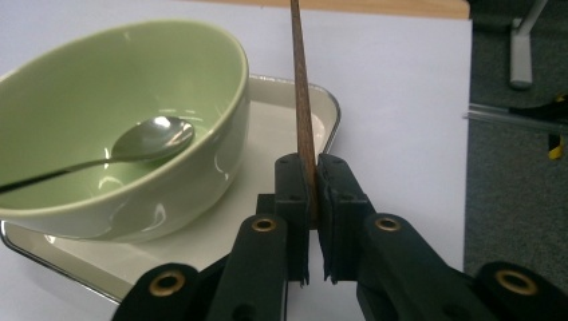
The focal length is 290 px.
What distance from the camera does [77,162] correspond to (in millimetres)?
157

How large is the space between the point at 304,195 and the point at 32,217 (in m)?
0.08

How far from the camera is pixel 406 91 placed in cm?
20.5

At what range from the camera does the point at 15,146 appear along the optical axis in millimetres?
132

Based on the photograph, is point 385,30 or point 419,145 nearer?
point 419,145

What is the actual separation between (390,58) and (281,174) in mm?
186

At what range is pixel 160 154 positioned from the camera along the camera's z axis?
16.0 cm

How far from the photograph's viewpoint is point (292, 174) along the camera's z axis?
0.300 feet

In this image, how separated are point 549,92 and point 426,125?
1.36 metres

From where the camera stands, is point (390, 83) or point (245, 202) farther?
point (390, 83)

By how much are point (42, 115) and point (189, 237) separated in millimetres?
97

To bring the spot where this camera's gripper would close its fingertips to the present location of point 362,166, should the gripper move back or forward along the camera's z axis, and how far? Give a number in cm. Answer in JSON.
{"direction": "forward", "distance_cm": 5.6}

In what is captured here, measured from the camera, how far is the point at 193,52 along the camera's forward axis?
0.16 m

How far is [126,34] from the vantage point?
16.0 centimetres

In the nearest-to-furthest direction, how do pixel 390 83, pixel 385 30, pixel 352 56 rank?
pixel 390 83
pixel 352 56
pixel 385 30

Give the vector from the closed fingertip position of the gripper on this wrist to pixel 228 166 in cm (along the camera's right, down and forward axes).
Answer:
(-3.3, -0.4, 1.3)

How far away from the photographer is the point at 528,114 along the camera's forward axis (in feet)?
3.45

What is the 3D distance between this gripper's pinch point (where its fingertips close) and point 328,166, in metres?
0.02

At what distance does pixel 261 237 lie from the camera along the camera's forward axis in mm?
66

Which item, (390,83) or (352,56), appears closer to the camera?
(390,83)

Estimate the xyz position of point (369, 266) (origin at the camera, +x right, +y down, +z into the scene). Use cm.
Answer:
(2.1, 2.6, 7.0)

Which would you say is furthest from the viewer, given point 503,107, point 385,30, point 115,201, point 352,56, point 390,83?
point 503,107

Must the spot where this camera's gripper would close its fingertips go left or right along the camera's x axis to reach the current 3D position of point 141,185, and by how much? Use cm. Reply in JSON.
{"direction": "left", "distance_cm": 5.2}

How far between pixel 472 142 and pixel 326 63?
993 millimetres

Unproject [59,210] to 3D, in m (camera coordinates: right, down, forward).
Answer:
(-0.066, 0.015, 0.085)

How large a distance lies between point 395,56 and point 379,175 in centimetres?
12.1

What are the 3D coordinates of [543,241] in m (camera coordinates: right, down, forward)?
(0.701, 0.219, 0.781)
